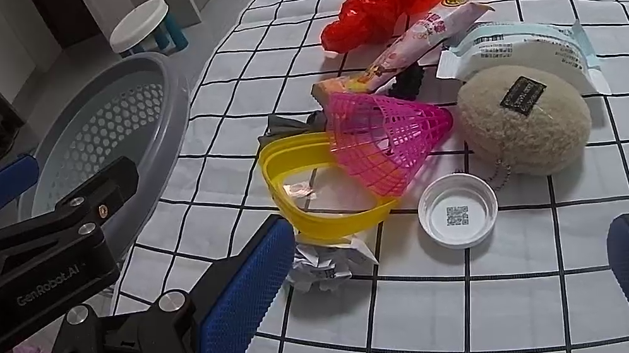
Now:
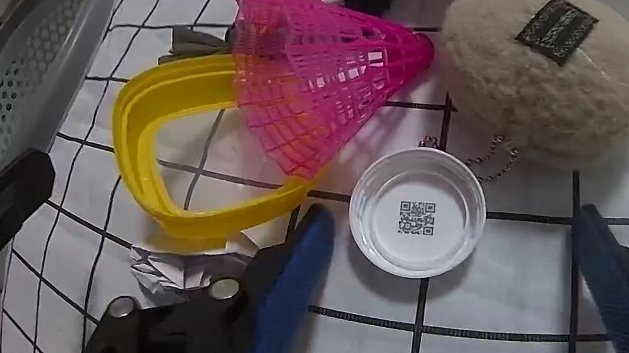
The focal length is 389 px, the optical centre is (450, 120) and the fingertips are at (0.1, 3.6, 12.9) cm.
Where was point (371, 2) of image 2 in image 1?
[406, 91]
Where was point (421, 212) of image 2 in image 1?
[459, 212]
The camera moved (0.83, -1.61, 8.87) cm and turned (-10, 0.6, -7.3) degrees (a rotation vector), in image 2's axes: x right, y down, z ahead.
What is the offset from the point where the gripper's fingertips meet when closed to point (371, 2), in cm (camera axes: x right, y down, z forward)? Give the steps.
Same point in image 1: (406, 91)
Lens distortion: too large to triangulate
Depth ~ 15.9 cm
Right of the camera ~ -3.4 cm
Down from the camera ~ -5.1 cm
From the fingertips = (right, down, depth) - fingertips = (-3.4, -5.1, 15.9) - (0.1, 3.6, 12.9) = (-3.5, -8.7, 3.0) cm
Between the fingers? no
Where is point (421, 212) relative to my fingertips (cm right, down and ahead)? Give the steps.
Same point in image 1: (459, 212)
Lens distortion: small
Corrected for the turn = (459, 212) rotated by (10, -0.6, 7.3) degrees = (448, 143)
Parallax in y = 143 - 212 = -69 px
Pixels from centre = 143 - 120 = 23 px
Depth = (focal length * move down - pixels from centre * move ahead) / parallax = (389 * (-1.61) - 23 * 8.87) / (-69) = (-626.29 - 204.01) / (-69) = -830.3 / (-69) = 12.0 cm
Right of the camera = (x - centre x) * depth / focal length = (421 - 450) * 12.0 / 389 = -0.9 cm
Down from the camera = (y - centre y) * depth / focal length = (212 - 120) * 12.0 / 389 = 2.8 cm
From the fingertips = (right, down, depth) - fingertips = (-0.9, 2.8, 12.0) - (0.1, 3.6, 12.9) = (-1.0, -0.8, -0.9) cm
Between the fingers? yes
